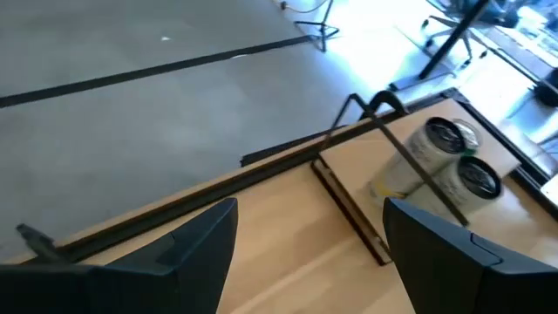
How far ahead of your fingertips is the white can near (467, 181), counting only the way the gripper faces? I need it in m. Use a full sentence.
To be level with the white can near (467, 181), the gripper must still advance 0.177 meters.
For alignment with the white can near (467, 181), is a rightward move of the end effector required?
yes
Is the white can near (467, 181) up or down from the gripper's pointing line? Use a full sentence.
In the tool frame, pointing straight at the white can near (467, 181) requires the gripper to move down.
